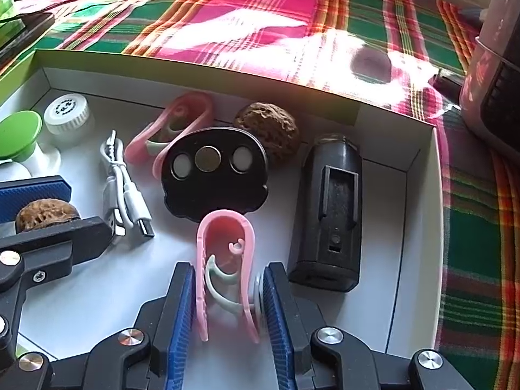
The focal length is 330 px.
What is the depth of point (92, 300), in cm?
12.6
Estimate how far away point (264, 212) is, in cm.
14.7
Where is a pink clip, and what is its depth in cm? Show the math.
Pixel: (190, 113)
Endpoints: (143, 162), (208, 95)
Apparent size = sqrt((208 - 143)^2 + (162 - 95)^2) = 93 px
Physical size: about 4.7 cm
Distance = focal length * physical size / apparent size = 330 * 4.7 / 93 = 16.7 cm
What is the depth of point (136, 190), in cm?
15.6
